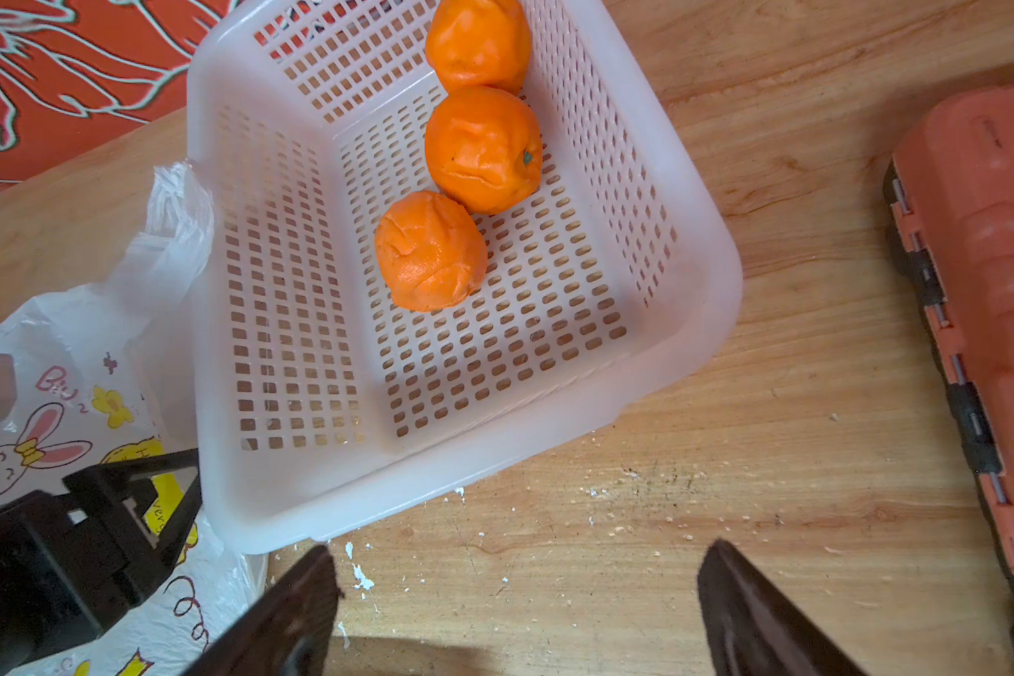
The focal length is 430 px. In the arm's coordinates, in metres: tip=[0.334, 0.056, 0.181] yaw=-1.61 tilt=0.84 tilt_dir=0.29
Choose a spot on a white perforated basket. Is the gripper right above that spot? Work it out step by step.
White perforated basket: pixel (439, 479)
Spot straight below the gripper: (624, 510)
Error right in the picture ≈ -0.059 m
Error up in the picture ≈ 0.016 m
Picture right, in the arm's axes = (cos(yaw), sin(yaw)) = (cos(-1.61), sin(-1.61)) = (-0.039, -0.999)
Picture up, in the arm's axes = (-sin(yaw), cos(yaw)) = (0.999, -0.039)
Move = error right × picture right + error up × picture up = -0.059 × (-0.039, -0.999) + 0.016 × (0.999, -0.039) = (0.018, 0.058) m
Target = tip + move = (0.334, 0.056) + (0.018, 0.058) = (0.352, 0.114) m
Distance to move = √(0.018² + 0.058²) = 0.061 m
Lined up (within 0.02 m)? 0.061 ≥ 0.02, so no
